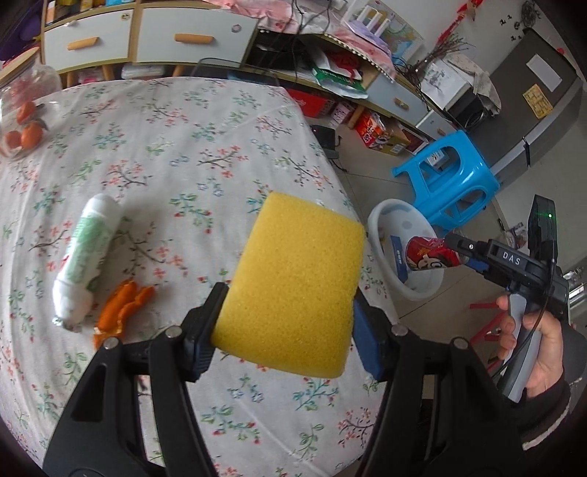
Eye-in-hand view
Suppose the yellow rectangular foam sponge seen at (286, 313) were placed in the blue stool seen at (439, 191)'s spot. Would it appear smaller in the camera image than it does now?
yes
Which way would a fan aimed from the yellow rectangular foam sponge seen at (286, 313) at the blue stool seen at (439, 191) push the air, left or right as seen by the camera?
right
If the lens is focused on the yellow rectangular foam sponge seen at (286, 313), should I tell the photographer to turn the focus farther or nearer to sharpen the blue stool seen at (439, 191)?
farther
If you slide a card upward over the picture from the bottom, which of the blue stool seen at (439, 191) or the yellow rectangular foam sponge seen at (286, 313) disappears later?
the blue stool
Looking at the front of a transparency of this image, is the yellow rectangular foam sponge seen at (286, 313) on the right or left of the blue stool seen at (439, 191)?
left
